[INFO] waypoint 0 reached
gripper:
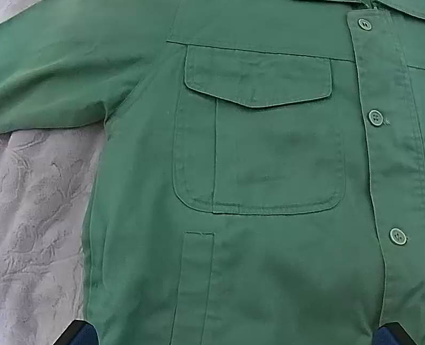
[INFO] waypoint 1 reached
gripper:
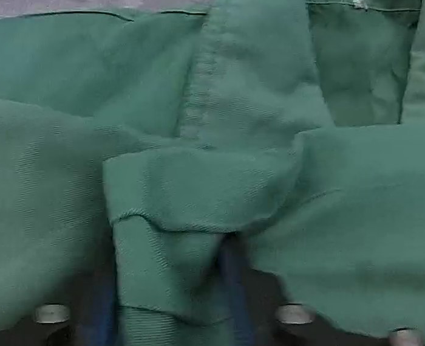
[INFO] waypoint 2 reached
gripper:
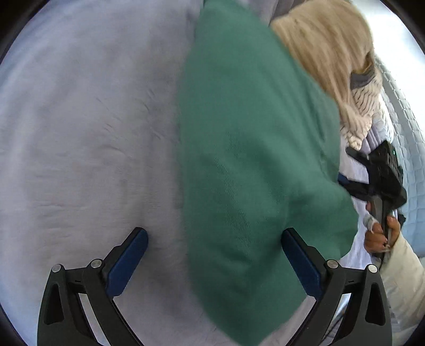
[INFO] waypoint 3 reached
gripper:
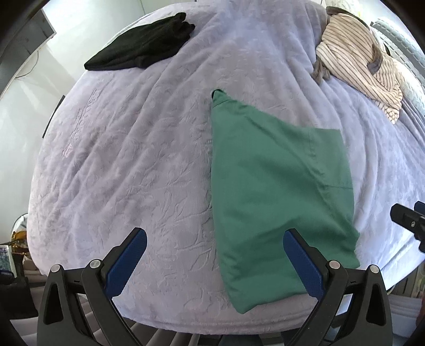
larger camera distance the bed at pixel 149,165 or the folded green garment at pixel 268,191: bed
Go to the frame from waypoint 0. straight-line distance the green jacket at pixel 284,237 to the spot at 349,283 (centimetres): 6
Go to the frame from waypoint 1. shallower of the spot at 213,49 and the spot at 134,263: spot at 134,263
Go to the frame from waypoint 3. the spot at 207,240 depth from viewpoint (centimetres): 24
